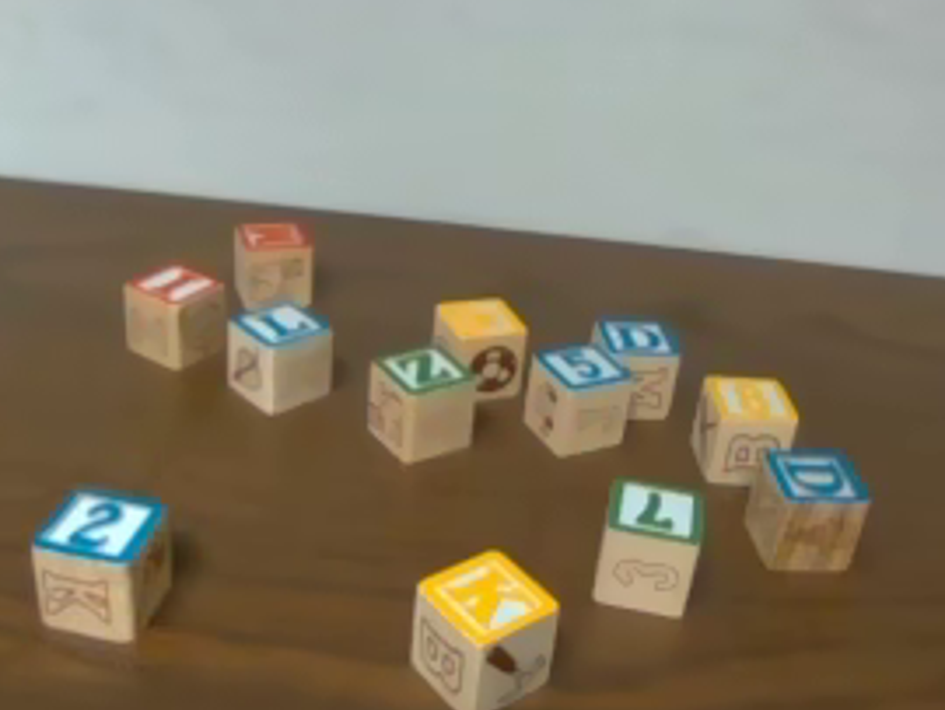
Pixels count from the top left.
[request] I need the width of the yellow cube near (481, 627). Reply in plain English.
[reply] I'd put it at 4.6 centimeters.
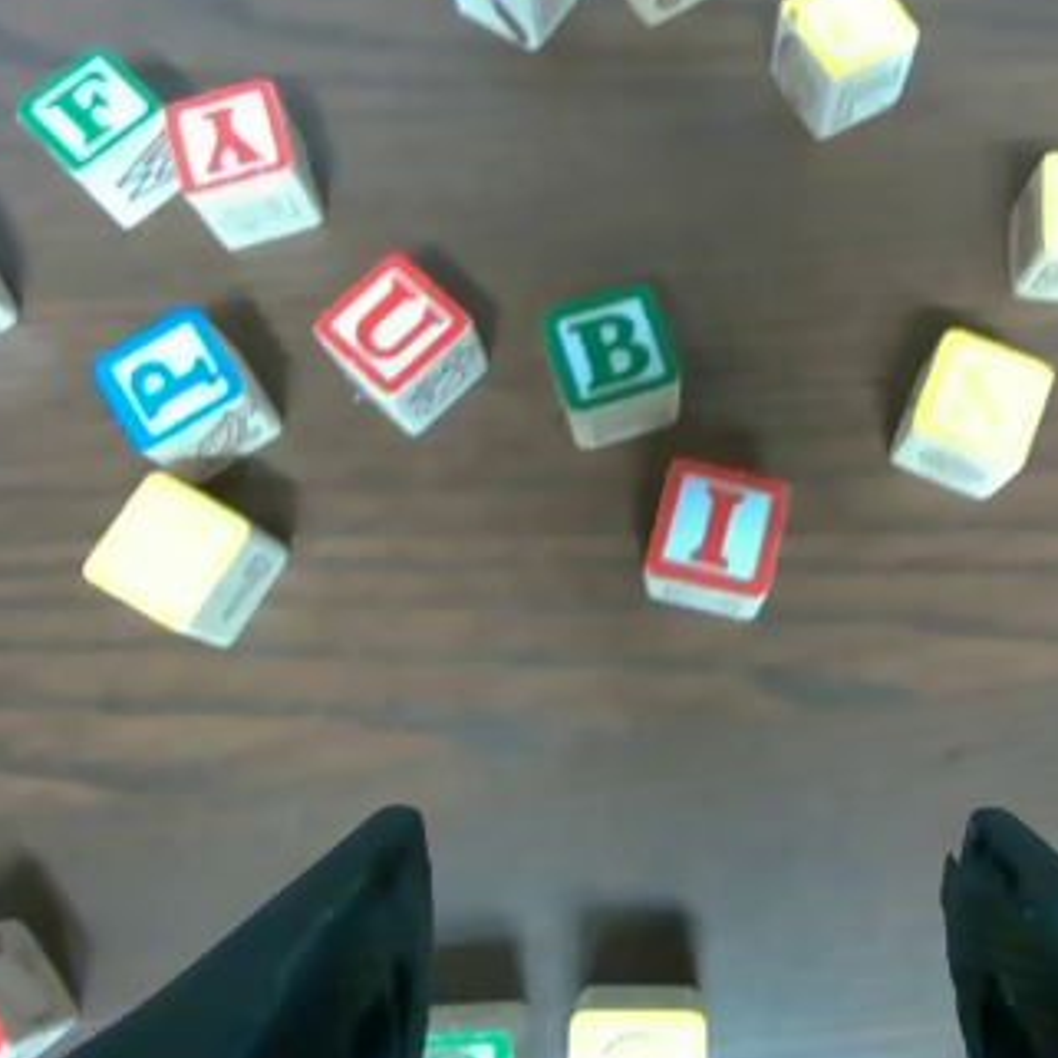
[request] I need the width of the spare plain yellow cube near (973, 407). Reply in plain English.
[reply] I'd put it at 3.2 centimeters.
